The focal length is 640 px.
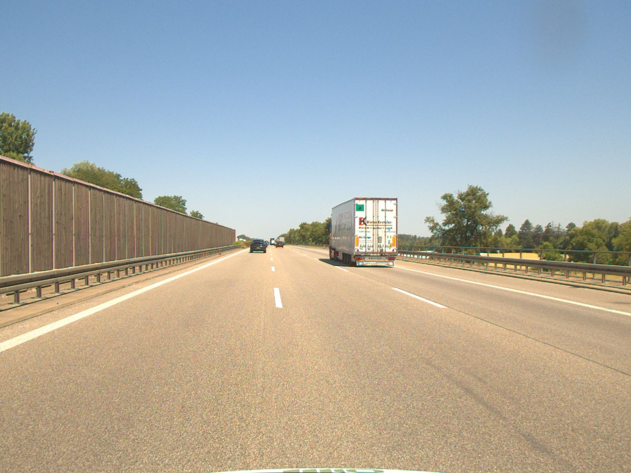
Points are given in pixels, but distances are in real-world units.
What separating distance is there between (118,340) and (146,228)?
82.7 ft

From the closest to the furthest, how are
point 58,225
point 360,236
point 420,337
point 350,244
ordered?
point 420,337 < point 58,225 < point 360,236 < point 350,244

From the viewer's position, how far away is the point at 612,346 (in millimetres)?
9406

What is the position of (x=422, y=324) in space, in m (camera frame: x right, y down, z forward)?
(1.93, 1.51, 11.58)

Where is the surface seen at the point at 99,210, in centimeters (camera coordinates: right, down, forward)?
(-838, -98, 2450)

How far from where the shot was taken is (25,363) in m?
7.59

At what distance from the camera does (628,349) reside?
9023 mm

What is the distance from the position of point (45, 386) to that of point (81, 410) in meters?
1.14

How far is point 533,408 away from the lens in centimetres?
583

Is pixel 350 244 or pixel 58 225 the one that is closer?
pixel 58 225

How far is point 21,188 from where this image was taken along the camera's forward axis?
54.9 ft

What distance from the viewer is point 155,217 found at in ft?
120

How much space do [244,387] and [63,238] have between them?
15615 mm

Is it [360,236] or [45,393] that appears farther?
[360,236]

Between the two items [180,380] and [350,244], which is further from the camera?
[350,244]

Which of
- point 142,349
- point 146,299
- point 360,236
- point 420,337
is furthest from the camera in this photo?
point 360,236

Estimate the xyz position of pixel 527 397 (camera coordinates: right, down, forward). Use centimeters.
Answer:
(208, 150, 629)

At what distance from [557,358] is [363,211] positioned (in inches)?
1129

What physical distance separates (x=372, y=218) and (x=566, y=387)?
30.4 metres

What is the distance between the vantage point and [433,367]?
767 centimetres

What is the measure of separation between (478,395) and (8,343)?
21.8 feet

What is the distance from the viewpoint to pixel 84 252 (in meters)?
22.5

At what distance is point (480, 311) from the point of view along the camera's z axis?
13692mm
